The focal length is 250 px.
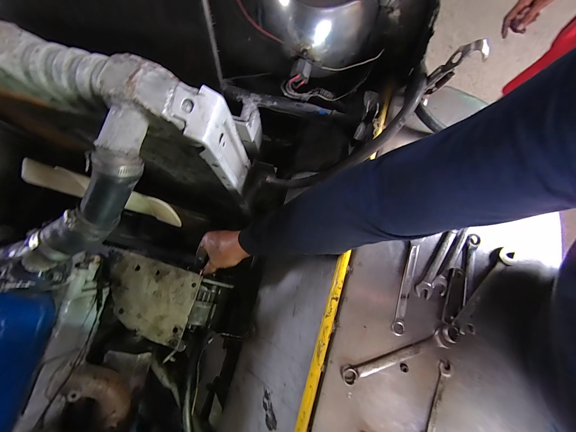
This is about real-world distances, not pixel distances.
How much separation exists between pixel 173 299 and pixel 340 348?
0.33m

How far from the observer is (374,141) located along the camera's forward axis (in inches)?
15.46

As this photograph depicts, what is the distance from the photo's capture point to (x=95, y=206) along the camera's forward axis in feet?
1.12

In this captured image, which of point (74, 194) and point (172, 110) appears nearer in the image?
point (172, 110)

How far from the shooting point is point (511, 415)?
13.58 inches

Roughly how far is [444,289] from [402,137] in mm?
254

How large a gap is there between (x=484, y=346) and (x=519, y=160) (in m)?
0.31

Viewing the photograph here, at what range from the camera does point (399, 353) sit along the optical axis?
349mm

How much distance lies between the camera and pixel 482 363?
1.151ft

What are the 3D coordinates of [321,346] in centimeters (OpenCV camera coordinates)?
(4.8, 18.6, 35.5)

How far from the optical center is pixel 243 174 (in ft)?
1.76

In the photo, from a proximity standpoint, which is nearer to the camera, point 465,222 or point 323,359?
point 465,222

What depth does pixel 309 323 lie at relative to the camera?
1.343 feet

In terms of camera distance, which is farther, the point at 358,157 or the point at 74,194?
the point at 74,194

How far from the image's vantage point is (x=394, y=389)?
34.7cm

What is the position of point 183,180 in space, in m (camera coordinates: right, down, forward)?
(-0.255, -0.088, 0.608)

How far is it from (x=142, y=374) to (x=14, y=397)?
0.19 m

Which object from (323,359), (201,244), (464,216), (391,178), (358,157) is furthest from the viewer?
(201,244)

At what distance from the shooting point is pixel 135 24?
15.70 inches

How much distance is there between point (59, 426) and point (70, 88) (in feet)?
1.88

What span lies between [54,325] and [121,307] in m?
0.10

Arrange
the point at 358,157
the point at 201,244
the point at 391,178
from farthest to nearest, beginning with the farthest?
the point at 201,244 → the point at 358,157 → the point at 391,178

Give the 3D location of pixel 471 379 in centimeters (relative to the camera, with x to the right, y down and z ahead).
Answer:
(25.7, 22.9, 34.7)
